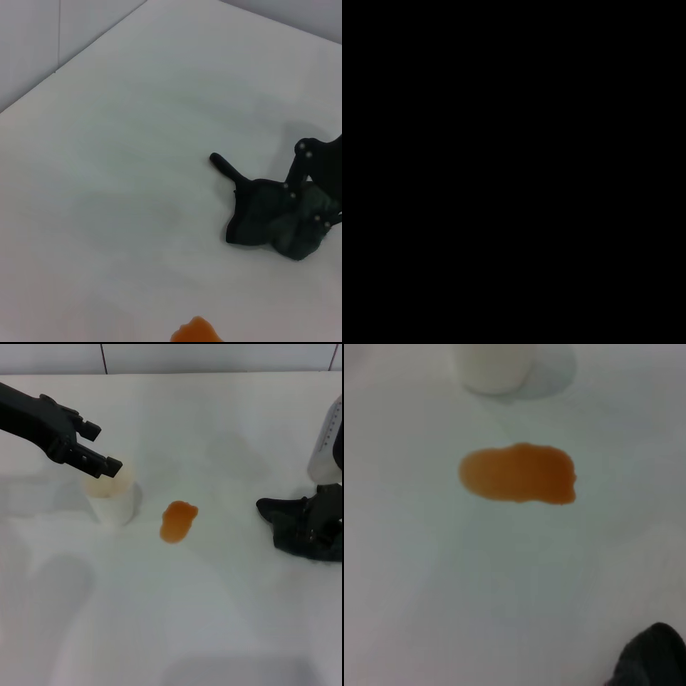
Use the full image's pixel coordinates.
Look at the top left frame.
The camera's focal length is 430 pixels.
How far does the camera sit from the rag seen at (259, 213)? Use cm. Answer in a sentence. The depth of the rag seen at (259, 213) is 43.9 cm.
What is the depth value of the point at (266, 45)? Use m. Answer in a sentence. Relative to the camera, the point at (266, 45) sits at a depth of 0.727 m.
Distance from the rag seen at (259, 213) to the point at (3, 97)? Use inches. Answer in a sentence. A straight line from the point at (3, 97) to the rag seen at (259, 213) would be 12.4 in long.
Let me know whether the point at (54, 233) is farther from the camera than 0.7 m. nope
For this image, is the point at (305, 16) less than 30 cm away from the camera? nope
